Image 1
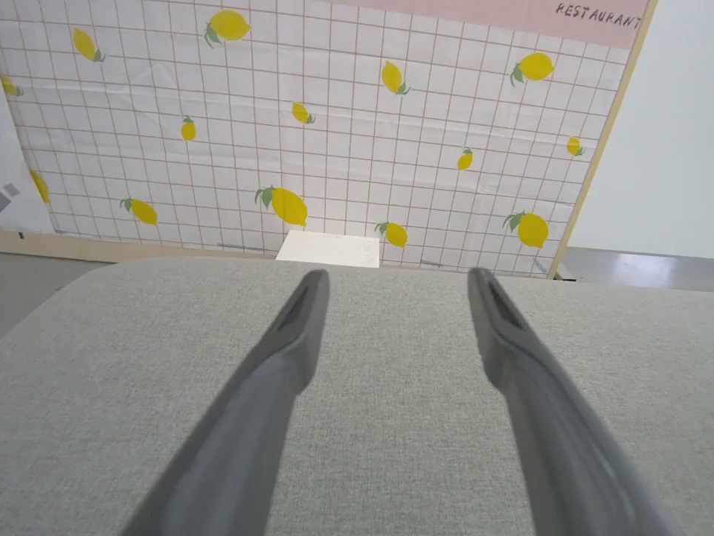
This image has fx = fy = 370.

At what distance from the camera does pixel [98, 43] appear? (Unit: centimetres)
69.9 centimetres

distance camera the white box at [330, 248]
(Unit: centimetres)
84.2 centimetres

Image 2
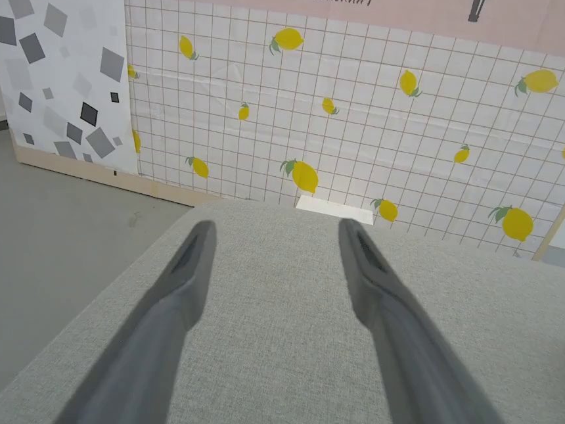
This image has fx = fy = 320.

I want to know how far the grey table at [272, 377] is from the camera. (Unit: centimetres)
23.7 centimetres

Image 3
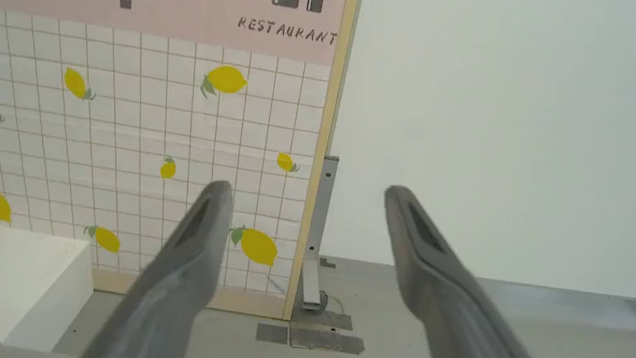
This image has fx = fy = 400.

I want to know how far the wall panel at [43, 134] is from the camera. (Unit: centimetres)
74.7 centimetres

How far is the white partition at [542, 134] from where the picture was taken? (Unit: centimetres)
94.5 centimetres

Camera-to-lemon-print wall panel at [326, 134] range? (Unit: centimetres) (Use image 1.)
77.5 centimetres

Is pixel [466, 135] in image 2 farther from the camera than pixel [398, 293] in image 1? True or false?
true

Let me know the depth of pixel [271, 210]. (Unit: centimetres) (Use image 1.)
87.6 centimetres

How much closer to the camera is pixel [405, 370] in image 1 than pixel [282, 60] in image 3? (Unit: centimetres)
43.8 centimetres

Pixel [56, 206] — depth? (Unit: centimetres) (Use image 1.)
89.5 centimetres

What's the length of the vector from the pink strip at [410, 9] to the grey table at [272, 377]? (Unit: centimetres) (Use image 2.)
82.2 centimetres

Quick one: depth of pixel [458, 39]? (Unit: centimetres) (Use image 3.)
84.7 centimetres

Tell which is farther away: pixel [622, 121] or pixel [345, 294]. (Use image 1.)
pixel [622, 121]

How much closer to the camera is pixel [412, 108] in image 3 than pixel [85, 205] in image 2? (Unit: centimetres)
14.8 centimetres

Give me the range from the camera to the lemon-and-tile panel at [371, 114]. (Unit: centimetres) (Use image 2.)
85.5 centimetres

